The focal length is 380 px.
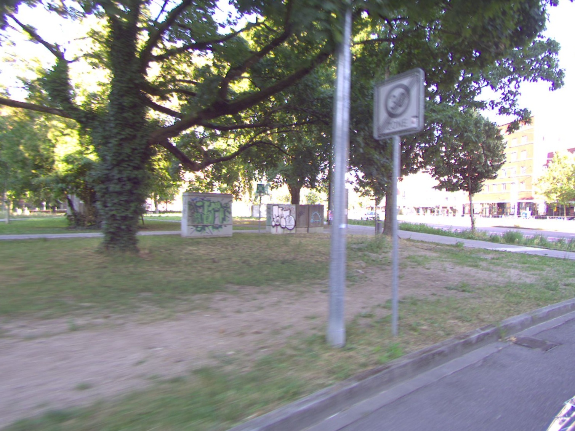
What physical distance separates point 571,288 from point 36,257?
1040 centimetres

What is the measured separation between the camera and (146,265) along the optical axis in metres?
7.56

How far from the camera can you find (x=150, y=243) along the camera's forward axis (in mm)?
10326

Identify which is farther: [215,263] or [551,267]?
[551,267]

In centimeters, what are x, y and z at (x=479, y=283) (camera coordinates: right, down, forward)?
(371, 127, 748)

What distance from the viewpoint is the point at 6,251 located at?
802 centimetres

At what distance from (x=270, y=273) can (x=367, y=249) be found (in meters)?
4.86

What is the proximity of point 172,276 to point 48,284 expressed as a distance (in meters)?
1.99

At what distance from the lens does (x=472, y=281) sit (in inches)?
308

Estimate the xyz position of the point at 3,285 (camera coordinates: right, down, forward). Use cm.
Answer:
(-431, 102, 557)

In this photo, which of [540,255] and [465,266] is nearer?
[465,266]

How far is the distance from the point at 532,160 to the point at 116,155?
87.5 meters

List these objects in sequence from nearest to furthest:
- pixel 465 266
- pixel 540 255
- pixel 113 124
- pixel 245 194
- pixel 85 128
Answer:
pixel 113 124 → pixel 85 128 → pixel 465 266 → pixel 540 255 → pixel 245 194

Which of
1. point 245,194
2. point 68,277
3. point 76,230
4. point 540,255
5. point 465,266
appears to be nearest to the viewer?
point 68,277

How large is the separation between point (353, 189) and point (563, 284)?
53.3 feet

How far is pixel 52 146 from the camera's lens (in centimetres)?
1657

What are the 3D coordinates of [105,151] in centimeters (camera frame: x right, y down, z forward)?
(-401, -135, 816)

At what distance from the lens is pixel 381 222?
1894cm

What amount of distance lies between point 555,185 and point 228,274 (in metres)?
72.0

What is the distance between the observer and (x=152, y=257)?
27.5ft

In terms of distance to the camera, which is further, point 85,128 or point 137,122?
point 85,128

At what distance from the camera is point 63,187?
1915 cm

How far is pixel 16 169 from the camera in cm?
1766
